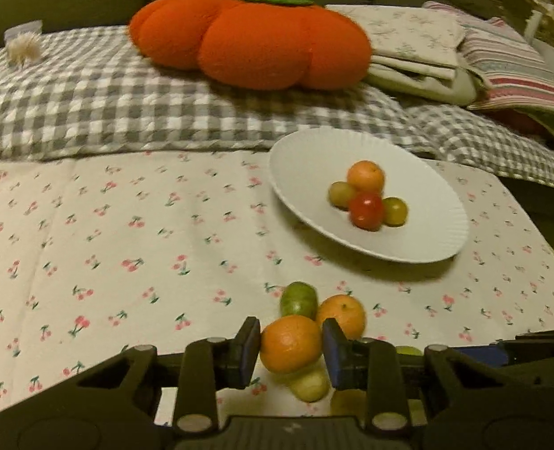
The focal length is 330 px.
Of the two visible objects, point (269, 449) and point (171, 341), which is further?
point (171, 341)

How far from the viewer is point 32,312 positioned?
192mm

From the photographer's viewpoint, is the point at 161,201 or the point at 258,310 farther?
the point at 161,201

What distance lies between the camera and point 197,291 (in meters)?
0.234

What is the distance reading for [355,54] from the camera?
38.7cm

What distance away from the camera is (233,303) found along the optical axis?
231 millimetres

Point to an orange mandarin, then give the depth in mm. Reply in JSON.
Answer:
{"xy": [291, 341], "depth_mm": 144}

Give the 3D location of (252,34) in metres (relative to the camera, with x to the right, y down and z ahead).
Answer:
(-0.030, -0.212, 0.326)

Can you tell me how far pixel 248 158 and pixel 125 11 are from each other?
2.089 feet

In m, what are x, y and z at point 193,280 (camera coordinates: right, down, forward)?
(-0.062, 0.041, 0.239)

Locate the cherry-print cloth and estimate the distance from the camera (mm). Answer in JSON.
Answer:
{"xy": [117, 238], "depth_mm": 259}

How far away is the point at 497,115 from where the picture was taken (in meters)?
0.592

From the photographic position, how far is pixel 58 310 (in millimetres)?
200

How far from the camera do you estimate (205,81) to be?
38.2cm

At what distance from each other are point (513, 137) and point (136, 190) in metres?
0.697

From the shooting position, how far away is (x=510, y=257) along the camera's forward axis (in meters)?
0.337

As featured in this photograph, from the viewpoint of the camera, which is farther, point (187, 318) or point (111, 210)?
point (111, 210)

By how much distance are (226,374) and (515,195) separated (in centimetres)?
70.6

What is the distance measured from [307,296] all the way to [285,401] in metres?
0.073
